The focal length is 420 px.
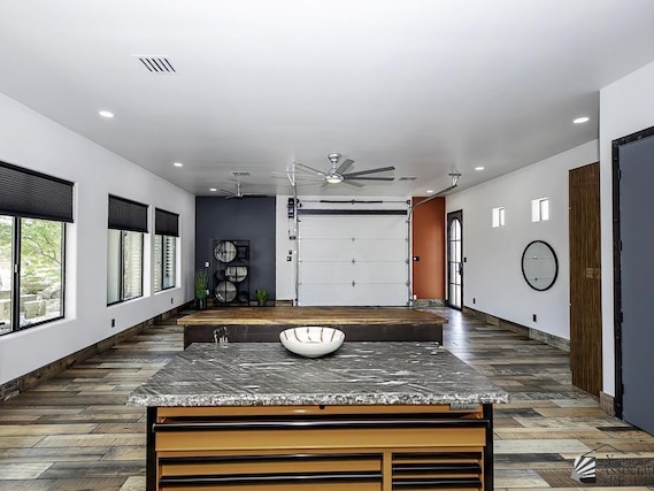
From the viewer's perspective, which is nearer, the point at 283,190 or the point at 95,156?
the point at 95,156

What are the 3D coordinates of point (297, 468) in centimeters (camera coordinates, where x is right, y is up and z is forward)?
(-12, -86, 163)

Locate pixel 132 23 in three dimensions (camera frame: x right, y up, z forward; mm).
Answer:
(-1108, 1263, 2371)

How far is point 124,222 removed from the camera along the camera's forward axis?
5945 millimetres

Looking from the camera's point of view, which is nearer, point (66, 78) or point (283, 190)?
point (66, 78)

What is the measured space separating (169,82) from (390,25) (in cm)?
174

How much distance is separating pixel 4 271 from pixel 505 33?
4.39 metres

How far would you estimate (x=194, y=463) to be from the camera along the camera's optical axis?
5.19ft

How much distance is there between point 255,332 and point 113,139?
289 centimetres

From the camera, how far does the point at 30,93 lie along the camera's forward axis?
135 inches

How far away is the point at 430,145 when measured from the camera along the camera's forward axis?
204 inches

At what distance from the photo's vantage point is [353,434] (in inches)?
63.8

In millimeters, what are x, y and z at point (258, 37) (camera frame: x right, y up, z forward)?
(-418, 1256, 2536)

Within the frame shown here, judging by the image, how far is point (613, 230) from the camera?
340cm

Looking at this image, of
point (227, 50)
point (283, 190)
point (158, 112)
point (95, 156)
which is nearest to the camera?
point (227, 50)

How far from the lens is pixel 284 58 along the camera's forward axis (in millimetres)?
2813

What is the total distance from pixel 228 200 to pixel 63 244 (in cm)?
527

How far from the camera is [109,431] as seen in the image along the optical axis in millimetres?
3044

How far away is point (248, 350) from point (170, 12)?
1867mm

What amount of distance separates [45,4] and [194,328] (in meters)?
2.75

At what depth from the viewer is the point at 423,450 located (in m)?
1.66

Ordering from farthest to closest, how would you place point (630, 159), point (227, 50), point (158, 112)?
point (158, 112), point (630, 159), point (227, 50)
